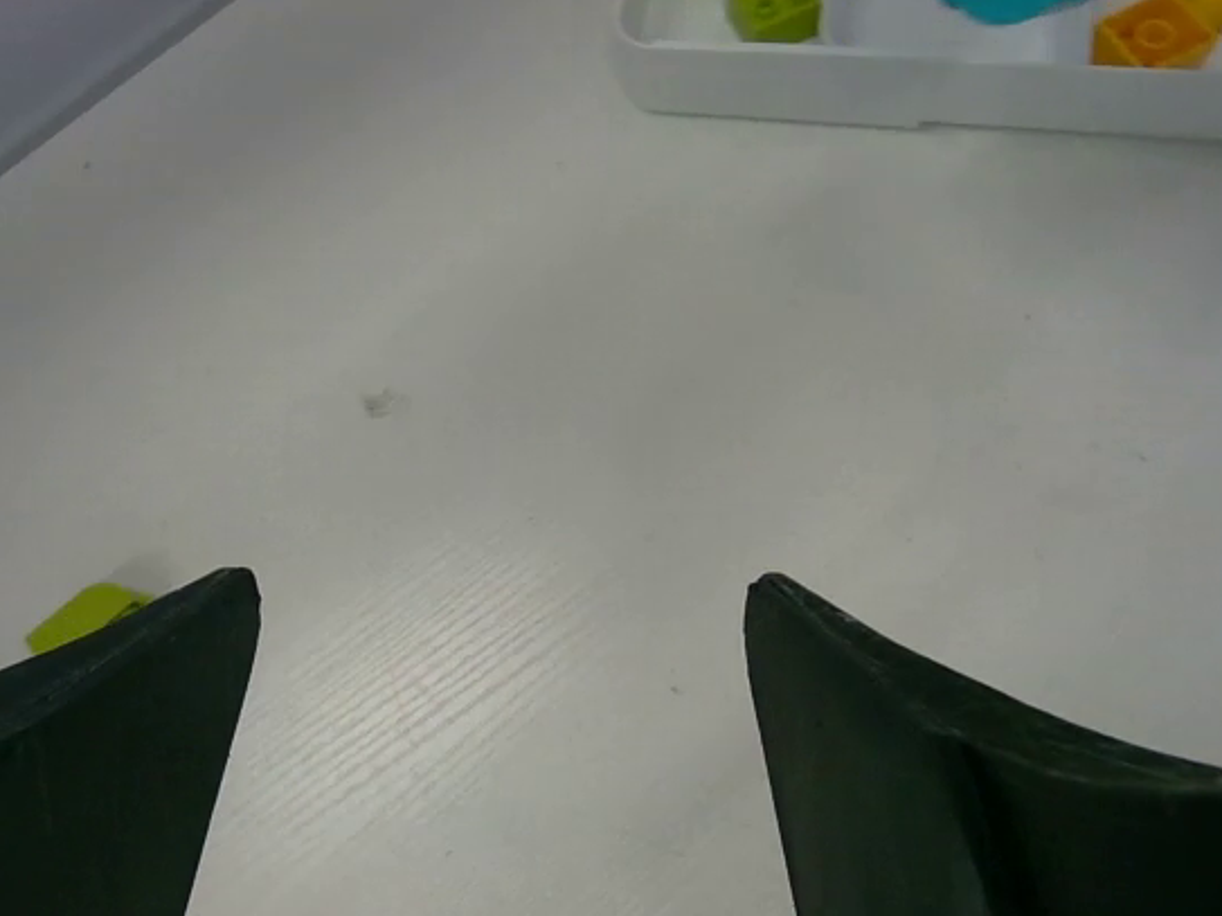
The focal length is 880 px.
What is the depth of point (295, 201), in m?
0.432
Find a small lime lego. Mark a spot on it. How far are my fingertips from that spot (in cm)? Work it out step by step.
Where the fingertips would meet: at (493, 589), depth ~ 14.9 cm
Small lime lego: at (102, 604), depth ~ 35.4 cm
Forward = object depth - fingertip depth = 35.4 - 14.9 = 20.5 cm
Right of the fingertips ~ -16.6 cm
Down from the fingertips ~ 2.9 cm
Distance = sqrt(forward**2 + right**2 + down**2) = sqrt(20.5**2 + (-16.6)**2 + 2.9**2) = 26.5 cm
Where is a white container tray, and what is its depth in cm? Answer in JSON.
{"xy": [899, 59], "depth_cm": 34.7}
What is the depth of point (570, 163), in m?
0.410
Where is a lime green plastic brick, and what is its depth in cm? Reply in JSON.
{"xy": [773, 3], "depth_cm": 38.5}
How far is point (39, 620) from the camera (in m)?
0.393
